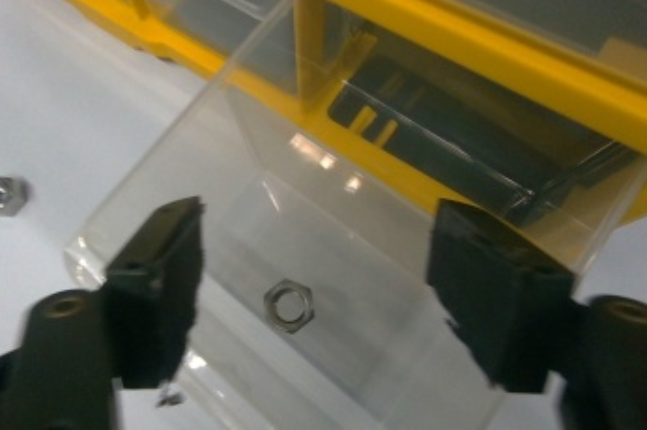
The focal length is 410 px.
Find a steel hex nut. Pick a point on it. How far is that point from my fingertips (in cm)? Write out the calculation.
Where the fingertips would meet: at (308, 229), depth ≈ 11.2 cm
Steel hex nut: at (2, 191), depth ≈ 23.3 cm
Ahead = object depth - fingertip depth = 23.3 - 11.2 = 12.1 cm
Right of the fingertips ≈ -16.6 cm
Down from the fingertips ≈ -1.4 cm
Total distance = √(ahead² + right² + down²) = √(12.1² + (-16.6)² + (-1.4)²) = 20.6 cm
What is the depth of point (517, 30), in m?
0.107
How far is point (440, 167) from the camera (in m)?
0.201
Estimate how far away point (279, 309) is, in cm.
18.0
